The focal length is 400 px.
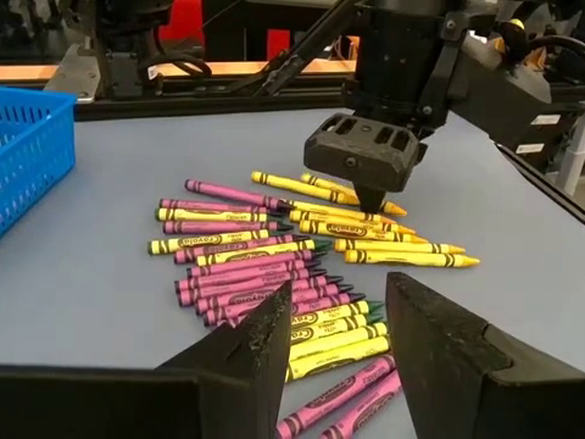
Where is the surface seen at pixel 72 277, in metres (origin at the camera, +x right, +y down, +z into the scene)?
(-0.134, 0.035, 0.238)

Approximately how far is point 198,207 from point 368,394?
0.17 metres

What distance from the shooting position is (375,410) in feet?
0.61

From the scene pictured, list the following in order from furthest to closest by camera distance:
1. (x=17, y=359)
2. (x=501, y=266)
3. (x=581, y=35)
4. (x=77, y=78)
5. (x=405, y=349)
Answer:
1. (x=581, y=35)
2. (x=77, y=78)
3. (x=501, y=266)
4. (x=17, y=359)
5. (x=405, y=349)

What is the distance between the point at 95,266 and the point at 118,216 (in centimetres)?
5.0

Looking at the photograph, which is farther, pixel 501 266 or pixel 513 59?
pixel 501 266

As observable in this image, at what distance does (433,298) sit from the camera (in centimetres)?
8.5

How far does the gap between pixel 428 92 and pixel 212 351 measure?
21.3 cm

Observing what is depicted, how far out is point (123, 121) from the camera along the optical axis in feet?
1.30

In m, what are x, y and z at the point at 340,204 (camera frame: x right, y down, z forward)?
(0.039, -0.012, 0.319)

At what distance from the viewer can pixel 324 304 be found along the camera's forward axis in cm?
22.8

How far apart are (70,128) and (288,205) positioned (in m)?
0.18

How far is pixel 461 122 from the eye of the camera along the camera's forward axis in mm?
454

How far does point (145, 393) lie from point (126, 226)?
26.5cm

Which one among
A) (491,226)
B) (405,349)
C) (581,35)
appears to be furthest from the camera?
(581,35)

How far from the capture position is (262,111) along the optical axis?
43.2cm

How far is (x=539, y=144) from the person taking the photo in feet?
1.84

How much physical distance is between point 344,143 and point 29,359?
193mm

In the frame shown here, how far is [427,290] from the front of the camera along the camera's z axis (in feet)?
0.29

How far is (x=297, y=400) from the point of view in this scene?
189 mm

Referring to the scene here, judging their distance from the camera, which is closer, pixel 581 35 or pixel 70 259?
pixel 70 259

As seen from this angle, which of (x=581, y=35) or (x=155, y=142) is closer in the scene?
(x=155, y=142)

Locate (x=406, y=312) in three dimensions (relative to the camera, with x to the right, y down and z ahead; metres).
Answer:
(0.025, 0.020, 0.086)
